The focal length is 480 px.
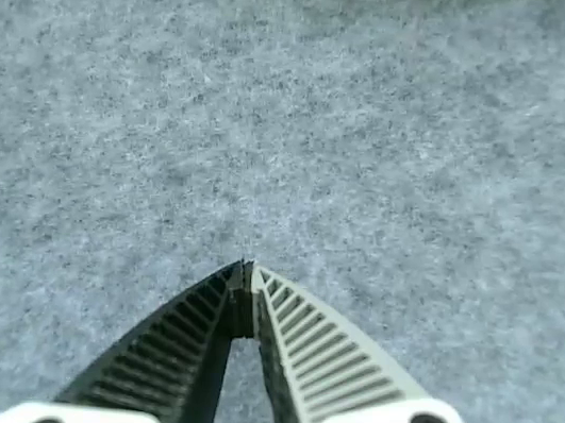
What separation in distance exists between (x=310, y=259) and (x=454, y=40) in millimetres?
69

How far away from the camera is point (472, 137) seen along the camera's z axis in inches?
5.04

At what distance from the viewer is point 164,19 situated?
13.0 cm

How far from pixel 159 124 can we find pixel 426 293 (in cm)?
8.4

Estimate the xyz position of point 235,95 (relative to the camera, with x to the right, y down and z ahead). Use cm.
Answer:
(-1.3, -3.2, 13.0)

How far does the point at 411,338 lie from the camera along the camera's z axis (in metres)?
0.125

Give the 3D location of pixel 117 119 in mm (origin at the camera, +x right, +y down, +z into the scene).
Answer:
(-45, -25, 130)

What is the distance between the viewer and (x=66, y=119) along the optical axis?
131 mm

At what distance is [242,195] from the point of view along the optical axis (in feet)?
0.424

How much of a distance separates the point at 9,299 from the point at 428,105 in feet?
0.407

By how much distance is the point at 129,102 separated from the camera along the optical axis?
0.428 feet

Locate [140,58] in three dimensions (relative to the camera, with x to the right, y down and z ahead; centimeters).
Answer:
(-3.9, -4.2, 13.0)

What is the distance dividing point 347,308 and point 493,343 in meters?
0.037

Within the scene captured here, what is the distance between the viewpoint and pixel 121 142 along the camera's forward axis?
0.130m

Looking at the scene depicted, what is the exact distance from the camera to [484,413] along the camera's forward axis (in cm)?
12.3

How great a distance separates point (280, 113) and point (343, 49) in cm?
2.4

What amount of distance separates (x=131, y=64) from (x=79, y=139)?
0.083 feet

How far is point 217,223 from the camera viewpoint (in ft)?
0.422
